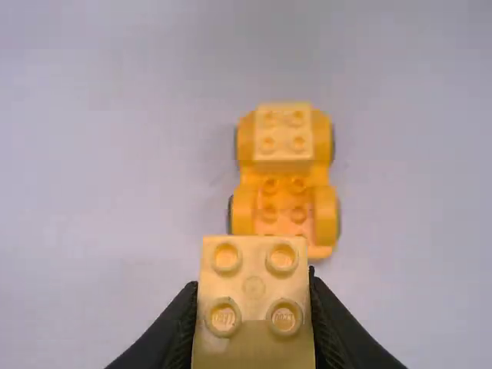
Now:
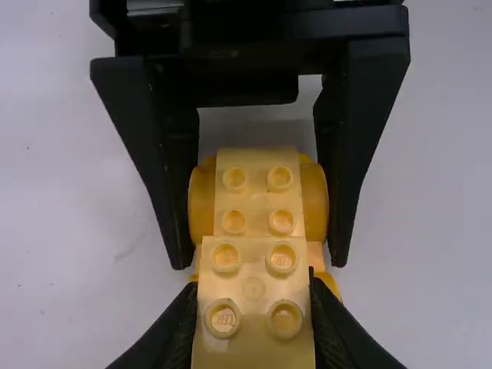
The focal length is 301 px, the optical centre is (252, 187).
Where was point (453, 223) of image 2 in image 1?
[460, 157]
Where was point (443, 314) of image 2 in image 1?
[450, 218]
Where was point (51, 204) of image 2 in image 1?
[159, 153]
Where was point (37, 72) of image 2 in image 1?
[136, 63]
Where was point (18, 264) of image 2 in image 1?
[142, 192]
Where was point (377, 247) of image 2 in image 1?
[400, 175]
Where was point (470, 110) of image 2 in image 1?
[478, 72]
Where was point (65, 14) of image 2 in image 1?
[150, 19]
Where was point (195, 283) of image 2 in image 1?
on the gripper
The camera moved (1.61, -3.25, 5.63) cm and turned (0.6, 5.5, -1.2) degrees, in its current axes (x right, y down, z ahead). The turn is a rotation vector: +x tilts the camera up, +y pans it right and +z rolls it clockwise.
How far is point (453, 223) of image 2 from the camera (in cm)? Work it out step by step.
Same point in image 1: (460, 157)
Lens distortion: small
Without the rotation = (460, 157) rotated by (-0.6, -5.5, 1.2) degrees = (420, 166)
Disparity in y = 166 - 223 = -57 px
Pixels from centre = 166 - 187 = -21 px
Depth = (focal length × move down - pixels from centre × move ahead) / disparity = (301 × (-3.25) - (-21) × 5.63) / (-57) = (-978.25 - (-118.23)) / (-57) = -860.02 / (-57) = 15.1 cm
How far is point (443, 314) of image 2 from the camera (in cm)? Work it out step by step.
Same point in image 1: (450, 218)
Lens distortion: small
Without the rotation = (450, 218) rotated by (-0.6, -5.5, 1.2) degrees = (410, 223)
Disparity in y = 223 - 314 = -91 px
Pixels from centre = 223 - 187 = 36 px
Depth = (focal length × move down - pixels from centre × move ahead) / disparity = (301 × (-3.25) - 36 × 5.63) / (-91) = (-978.25 - 202.68) / (-91) = -1180.93 / (-91) = 13.0 cm
